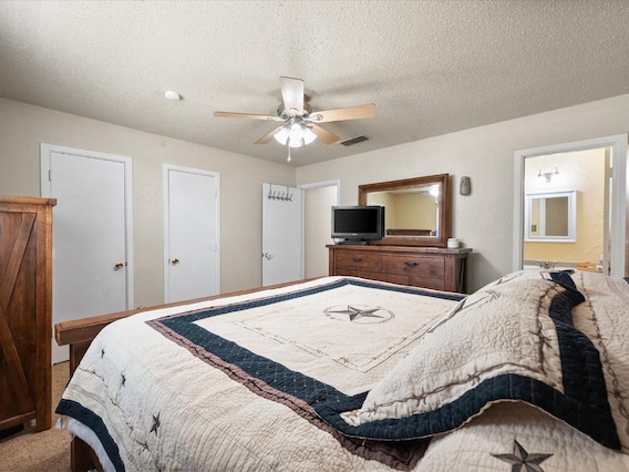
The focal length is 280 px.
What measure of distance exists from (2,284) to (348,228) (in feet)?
10.9

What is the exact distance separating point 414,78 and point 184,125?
233 centimetres

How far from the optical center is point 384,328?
46.3 inches

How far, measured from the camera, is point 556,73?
6.89 feet

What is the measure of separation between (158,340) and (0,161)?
9.10ft

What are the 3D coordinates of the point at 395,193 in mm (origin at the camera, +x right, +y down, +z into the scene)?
(1093, -579, 3880)

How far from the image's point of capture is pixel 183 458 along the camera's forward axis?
0.62m

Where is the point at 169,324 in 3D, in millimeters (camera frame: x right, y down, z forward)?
(-618, 375, 1167)

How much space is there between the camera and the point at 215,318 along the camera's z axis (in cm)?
128

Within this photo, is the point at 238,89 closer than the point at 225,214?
Yes

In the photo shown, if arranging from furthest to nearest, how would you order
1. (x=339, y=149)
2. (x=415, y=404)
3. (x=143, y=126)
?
(x=339, y=149) > (x=143, y=126) > (x=415, y=404)

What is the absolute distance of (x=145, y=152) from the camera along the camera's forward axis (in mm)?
3201

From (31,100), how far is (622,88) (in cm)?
494

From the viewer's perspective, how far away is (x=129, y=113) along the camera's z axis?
266cm

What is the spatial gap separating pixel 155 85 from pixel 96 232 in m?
1.68

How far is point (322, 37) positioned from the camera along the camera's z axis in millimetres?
1675

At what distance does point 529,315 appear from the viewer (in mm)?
589

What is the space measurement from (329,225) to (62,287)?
4.01 meters

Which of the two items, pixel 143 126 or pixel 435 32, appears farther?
pixel 143 126

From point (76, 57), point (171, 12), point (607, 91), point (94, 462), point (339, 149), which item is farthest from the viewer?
point (339, 149)

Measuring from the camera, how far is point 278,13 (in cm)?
149

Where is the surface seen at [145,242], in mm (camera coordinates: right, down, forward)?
(-2006, 73, 3229)

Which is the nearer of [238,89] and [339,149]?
[238,89]
